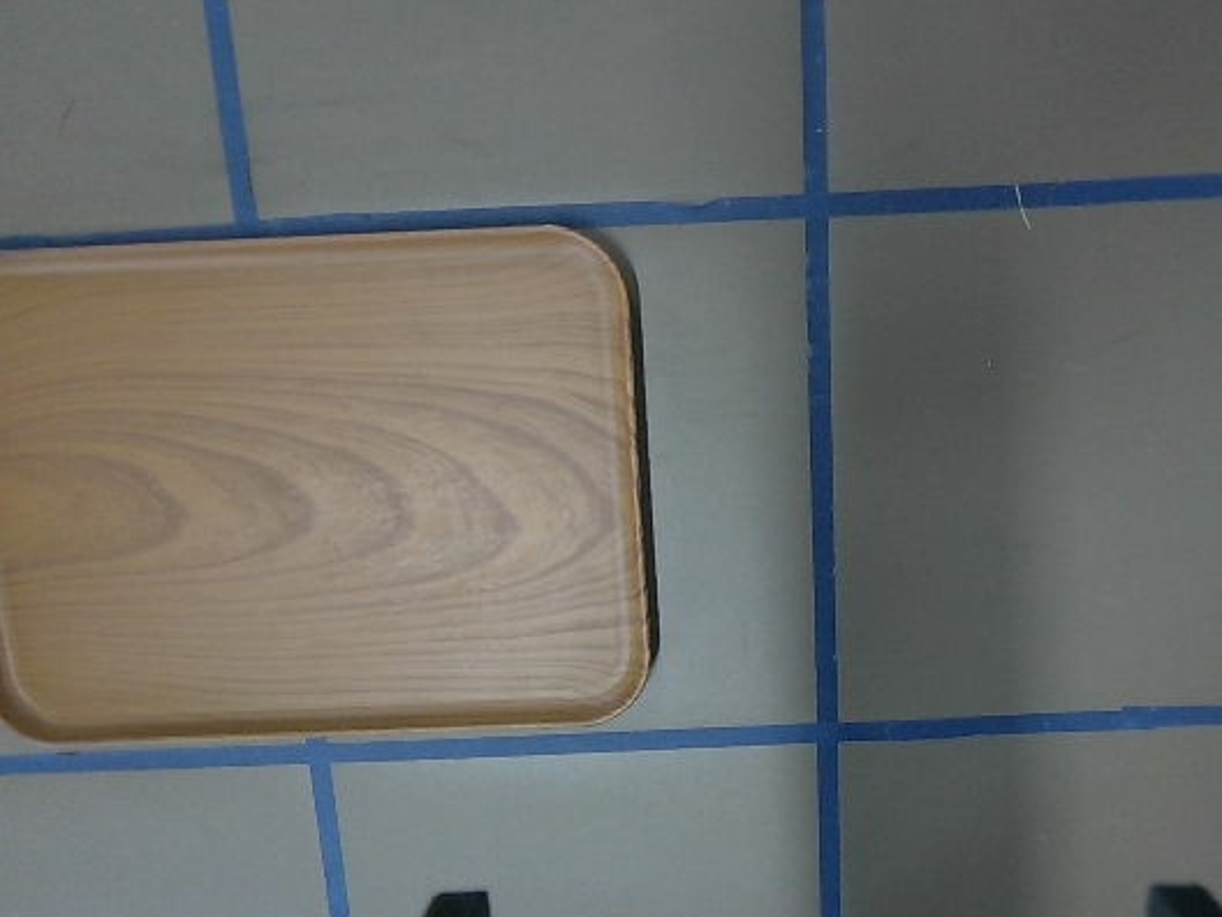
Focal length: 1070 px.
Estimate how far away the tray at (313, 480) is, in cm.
48.6
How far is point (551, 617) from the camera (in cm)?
49.0
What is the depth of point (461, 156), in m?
0.45
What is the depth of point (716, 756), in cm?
50.8
